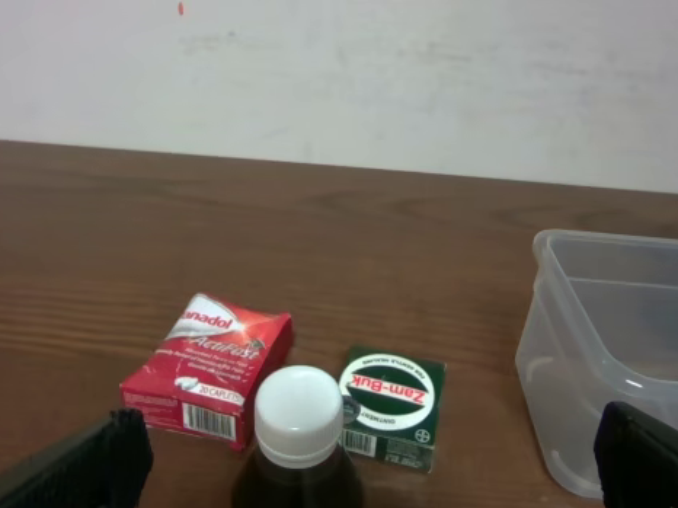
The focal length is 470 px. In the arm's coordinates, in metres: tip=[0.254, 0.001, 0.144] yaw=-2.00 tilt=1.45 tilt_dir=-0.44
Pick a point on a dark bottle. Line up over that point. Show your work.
Dark bottle: pixel (297, 485)
Where the gripper would land: below the picture
Error right in the picture ≈ -0.013 m
Error up in the picture ≈ 0.034 m
Picture right, in the arm's axes = (cos(yaw), sin(yaw)) = (cos(-2.00), sin(-2.00)) = (-0.416, -0.909)
Picture up, in the arm's axes = (-sin(yaw), cos(yaw)) = (0.909, -0.416)
Move = error right × picture right + error up × picture up = -0.013 × (-0.416, -0.909) + 0.034 × (0.909, -0.416) = (0.036, -0.002) m
New position = tip + move = (0.254, 0.001) + (0.036, -0.002) = (0.290, -0.001) m
Length of the move = √(0.036² + (-0.002)²) = 0.036 m
Lined up to begin with (within 0.02 m)? 0.036 ≥ 0.02, so no
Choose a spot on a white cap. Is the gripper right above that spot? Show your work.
White cap: pixel (297, 401)
Where the gripper would land: below the picture
Error right in the picture ≈ -0.016 m
Error up in the picture ≈ 0.047 m
Picture right, in the arm's axes = (cos(yaw), sin(yaw)) = (cos(-2.00), sin(-2.00)) = (-0.416, -0.909)
Picture up, in the arm's axes = (-sin(yaw), cos(yaw)) = (0.909, -0.416)
Move = error right × picture right + error up × picture up = -0.016 × (-0.416, -0.909) + 0.047 × (0.909, -0.416) = (0.049, -0.005) m
New position = tip + move = (0.254, 0.001) + (0.049, -0.005) = (0.303, -0.004) m
Length of the move = √(0.049² + (-0.005)²) = 0.049 m
Lined up (within 0.02 m)? 0.049 ≥ 0.02, so no
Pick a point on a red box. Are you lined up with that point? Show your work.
Red box: pixel (191, 390)
Where the gripper would land: below the picture
Error right in the picture ≈ -0.078 m
Error up in the picture ≈ 0.113 m
Picture right, in the arm's axes = (cos(yaw), sin(yaw)) = (cos(-2.00), sin(-2.00)) = (-0.416, -0.909)
Picture up, in the arm's axes = (-sin(yaw), cos(yaw)) = (0.909, -0.416)
Move = error right × picture right + error up × picture up = -0.078 × (-0.416, -0.909) + 0.113 × (0.909, -0.416) = (0.135, 0.024) m
New position = tip + move = (0.254, 0.001) + (0.135, 0.024) = (0.389, 0.025) m
Length of the move = √(0.135² + 0.024²) = 0.137 m
Lined up (within 0.02 m)? 0.137 ≥ 0.02, so no
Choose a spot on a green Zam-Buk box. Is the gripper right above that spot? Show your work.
Green Zam-Buk box: pixel (392, 383)
Where the gripper would land: below the picture
Error right in the picture ≈ 0.033 m
Error up in the picture ≈ 0.133 m
Picture right, in the arm's axes = (cos(yaw), sin(yaw)) = (cos(-2.00), sin(-2.00)) = (-0.416, -0.909)
Picture up, in the arm's axes = (-sin(yaw), cos(yaw)) = (0.909, -0.416)
Move = error right × picture right + error up × picture up = 0.033 × (-0.416, -0.909) + 0.133 × (0.909, -0.416) = (0.107, -0.085) m
New position = tip + move = (0.254, 0.001) + (0.107, -0.085) = (0.361, -0.084) m
Length of the move = √(0.107² + (-0.085)²) = 0.137 m
Lined up (within 0.02 m)? 0.137 ≥ 0.02, so no
